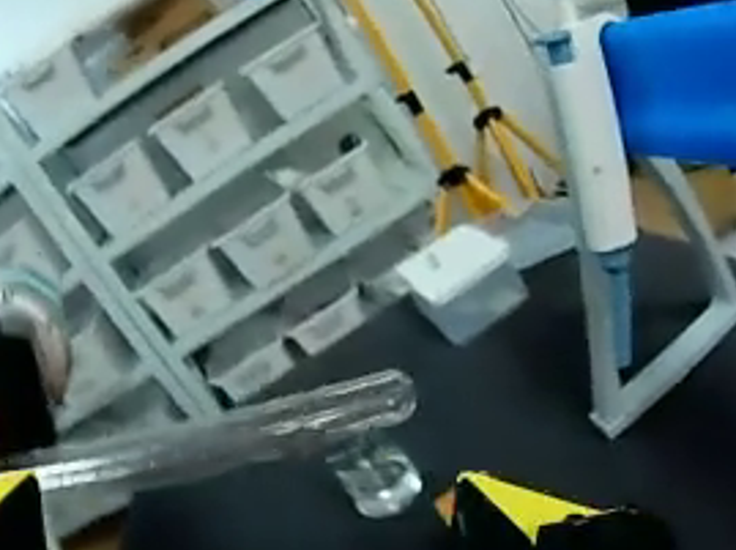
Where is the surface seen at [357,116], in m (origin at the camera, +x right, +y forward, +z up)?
(-0.031, 2.265, 0.634)

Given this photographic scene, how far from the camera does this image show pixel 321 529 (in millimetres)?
467

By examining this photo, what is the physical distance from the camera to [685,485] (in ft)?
1.05

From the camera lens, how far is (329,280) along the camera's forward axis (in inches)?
88.69

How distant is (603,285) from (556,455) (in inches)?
5.41

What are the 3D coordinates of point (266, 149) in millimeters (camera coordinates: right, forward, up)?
(-321, 1823, 410)

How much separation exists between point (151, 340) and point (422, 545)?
1.68 m

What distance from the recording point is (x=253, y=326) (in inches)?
87.83

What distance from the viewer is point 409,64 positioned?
231.6cm

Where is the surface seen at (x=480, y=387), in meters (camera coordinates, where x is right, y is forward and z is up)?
(0.108, 0.534, -0.104)

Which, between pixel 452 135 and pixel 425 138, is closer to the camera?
pixel 425 138

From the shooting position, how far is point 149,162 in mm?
1781

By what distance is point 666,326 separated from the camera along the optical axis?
0.46 m

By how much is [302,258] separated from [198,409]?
2.195 ft

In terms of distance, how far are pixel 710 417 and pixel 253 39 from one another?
2164 millimetres

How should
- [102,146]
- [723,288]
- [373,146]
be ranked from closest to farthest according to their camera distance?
1. [723,288]
2. [102,146]
3. [373,146]

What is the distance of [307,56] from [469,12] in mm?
991

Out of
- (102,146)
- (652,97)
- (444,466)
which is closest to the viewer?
(652,97)

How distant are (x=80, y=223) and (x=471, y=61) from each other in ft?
5.73

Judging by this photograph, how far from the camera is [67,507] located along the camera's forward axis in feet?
6.35

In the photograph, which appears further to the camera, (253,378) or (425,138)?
(253,378)

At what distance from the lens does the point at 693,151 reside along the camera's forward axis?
0.791 feet

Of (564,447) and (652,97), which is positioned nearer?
(652,97)
